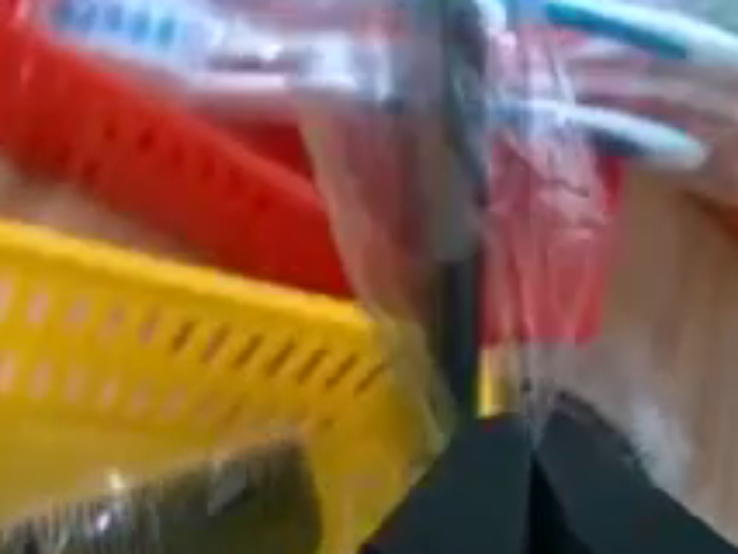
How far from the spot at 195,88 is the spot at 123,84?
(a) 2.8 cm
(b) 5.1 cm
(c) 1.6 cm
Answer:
a
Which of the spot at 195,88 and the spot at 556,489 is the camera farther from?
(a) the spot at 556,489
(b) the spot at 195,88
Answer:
b
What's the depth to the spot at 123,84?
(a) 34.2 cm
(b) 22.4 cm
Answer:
b
